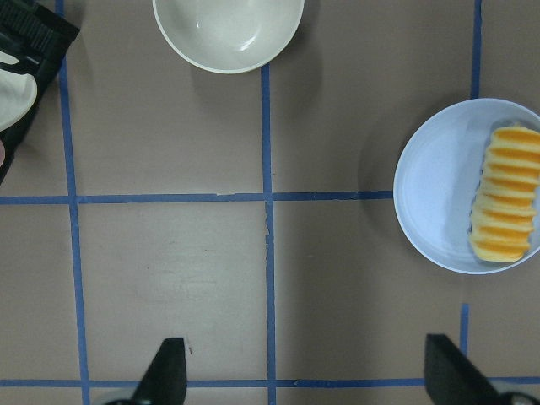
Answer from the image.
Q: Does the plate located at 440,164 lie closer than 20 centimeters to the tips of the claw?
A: No.
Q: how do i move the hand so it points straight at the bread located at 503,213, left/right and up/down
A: 24.6 centimeters right and 1.8 centimeters up.
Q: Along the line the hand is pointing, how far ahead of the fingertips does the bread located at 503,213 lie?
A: 27.9 centimeters.
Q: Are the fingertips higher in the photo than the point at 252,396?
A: Yes.
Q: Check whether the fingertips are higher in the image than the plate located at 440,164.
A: No.
